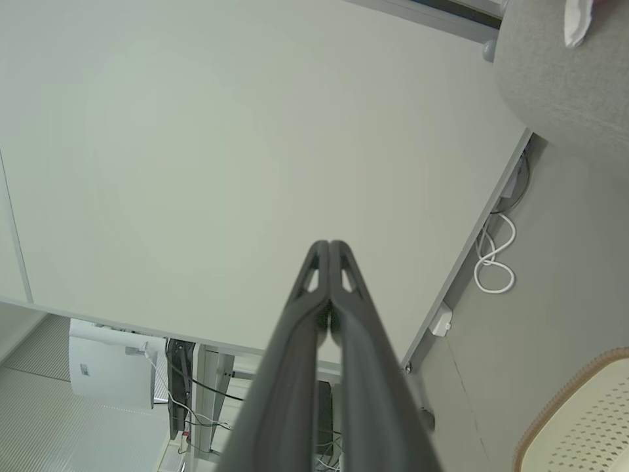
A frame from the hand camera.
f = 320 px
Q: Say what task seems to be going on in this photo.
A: The gripper may be about to pick something up or put something in a basket, but it holds nothing visible and the task isn't clear.
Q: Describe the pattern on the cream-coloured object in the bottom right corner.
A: It has rows of small holes or dots across its surface, inside a tan rim.
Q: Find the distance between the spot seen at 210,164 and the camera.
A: It's about 74.1 centimetres away.
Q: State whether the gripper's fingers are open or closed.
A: closed, tips together
